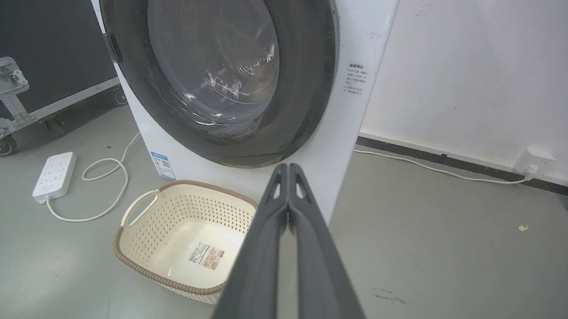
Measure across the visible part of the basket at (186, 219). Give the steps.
True size ≈ 25.2 cm
Edge pixels: (159, 283), (202, 183)
Size in the image = √((202 - 159)² + (283 - 183)²) = 109 px
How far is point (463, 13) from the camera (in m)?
0.622
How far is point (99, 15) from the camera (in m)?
0.446
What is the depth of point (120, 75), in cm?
53.7
